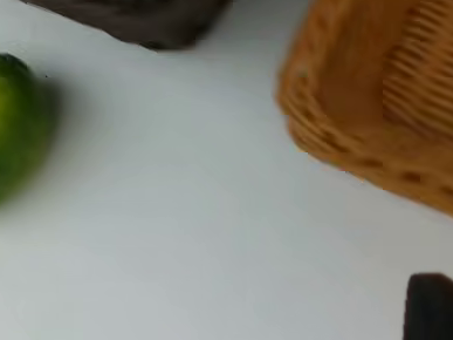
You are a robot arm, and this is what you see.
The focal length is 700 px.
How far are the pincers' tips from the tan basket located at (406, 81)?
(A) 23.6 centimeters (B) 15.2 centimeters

(A)

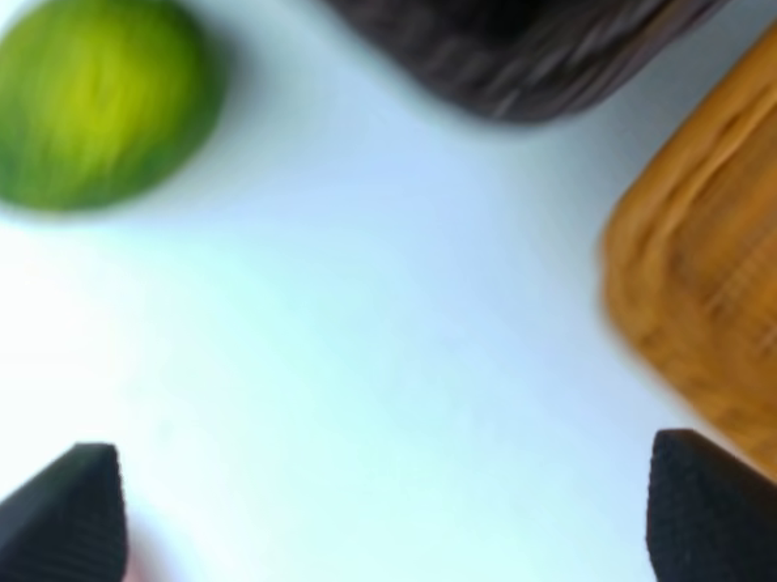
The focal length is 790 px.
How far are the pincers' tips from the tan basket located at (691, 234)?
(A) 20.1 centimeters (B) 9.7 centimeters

(A)

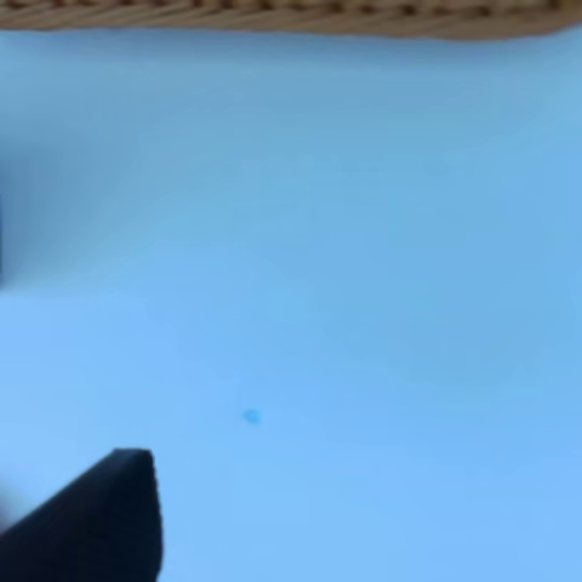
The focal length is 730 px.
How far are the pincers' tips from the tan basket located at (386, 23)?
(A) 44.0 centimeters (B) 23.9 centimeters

(B)

